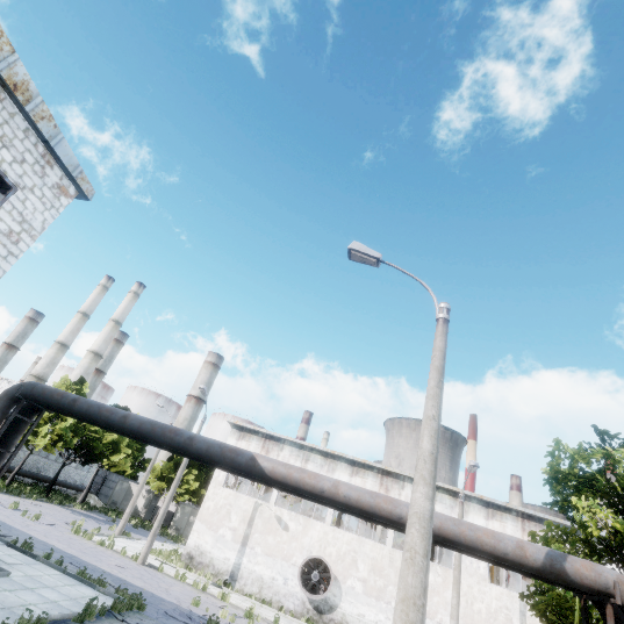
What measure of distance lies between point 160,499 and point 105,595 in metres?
39.4

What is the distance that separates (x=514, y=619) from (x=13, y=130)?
3298cm

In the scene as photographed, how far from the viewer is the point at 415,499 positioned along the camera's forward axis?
6325 millimetres

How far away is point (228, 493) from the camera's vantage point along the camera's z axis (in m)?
27.4

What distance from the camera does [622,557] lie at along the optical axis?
30.9ft

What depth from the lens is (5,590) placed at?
10779 mm

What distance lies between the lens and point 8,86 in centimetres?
900

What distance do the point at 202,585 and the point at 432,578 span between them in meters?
14.0

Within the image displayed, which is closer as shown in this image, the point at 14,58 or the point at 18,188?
the point at 14,58

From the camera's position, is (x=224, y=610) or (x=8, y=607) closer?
(x=8, y=607)

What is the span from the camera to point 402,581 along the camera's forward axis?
5.77 metres

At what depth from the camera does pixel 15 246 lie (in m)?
10.3

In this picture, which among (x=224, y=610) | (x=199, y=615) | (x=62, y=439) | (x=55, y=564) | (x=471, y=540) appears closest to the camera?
(x=471, y=540)

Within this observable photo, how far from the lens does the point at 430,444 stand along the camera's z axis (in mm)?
6736

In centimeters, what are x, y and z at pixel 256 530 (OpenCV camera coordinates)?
(-397, 1499, 2601)

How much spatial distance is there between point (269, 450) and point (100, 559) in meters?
12.6

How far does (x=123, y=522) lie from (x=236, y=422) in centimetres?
1138

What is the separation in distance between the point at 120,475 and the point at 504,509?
4731cm

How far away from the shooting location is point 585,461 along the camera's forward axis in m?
11.4

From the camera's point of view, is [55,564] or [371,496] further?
[55,564]

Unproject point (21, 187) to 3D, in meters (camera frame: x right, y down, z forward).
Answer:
(-8.45, -3.62, 10.12)

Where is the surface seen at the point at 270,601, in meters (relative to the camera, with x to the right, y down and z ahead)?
(-2.75, 18.09, 23.91)

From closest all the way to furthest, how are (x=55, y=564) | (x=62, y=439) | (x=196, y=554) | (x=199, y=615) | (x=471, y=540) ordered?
(x=471, y=540), (x=55, y=564), (x=199, y=615), (x=196, y=554), (x=62, y=439)
